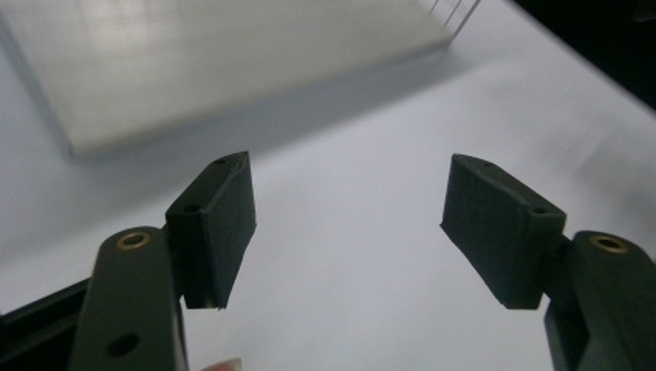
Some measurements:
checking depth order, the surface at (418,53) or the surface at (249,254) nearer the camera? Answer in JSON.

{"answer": "surface at (249,254)"}

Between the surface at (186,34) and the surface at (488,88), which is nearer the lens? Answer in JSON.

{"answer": "surface at (186,34)"}

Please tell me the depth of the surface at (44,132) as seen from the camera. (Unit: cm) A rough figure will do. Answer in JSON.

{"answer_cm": 20}

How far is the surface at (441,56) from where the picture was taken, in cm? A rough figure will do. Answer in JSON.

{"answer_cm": 39}

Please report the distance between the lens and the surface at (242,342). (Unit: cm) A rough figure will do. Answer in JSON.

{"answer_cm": 17}

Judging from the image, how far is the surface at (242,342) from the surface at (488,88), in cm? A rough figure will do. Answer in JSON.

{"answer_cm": 36}

